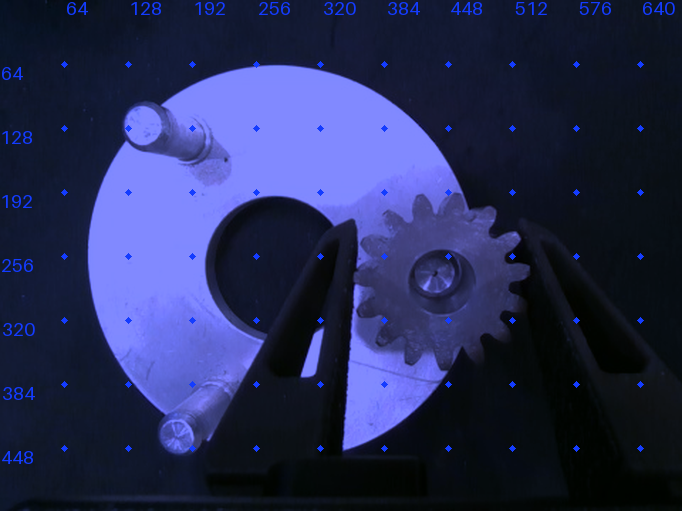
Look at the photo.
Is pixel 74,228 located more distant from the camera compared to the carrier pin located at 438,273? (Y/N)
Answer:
Y
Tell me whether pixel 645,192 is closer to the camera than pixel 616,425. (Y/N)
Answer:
N
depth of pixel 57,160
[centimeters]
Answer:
18.2 centimeters
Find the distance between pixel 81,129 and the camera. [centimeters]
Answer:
17.9 centimeters
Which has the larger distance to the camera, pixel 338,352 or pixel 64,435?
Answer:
Pixel 64,435
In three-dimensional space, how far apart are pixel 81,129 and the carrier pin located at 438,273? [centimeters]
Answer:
14.4 centimeters
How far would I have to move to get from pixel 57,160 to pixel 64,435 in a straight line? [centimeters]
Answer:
10.6 centimeters
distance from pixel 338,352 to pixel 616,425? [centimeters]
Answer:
4.5 centimeters
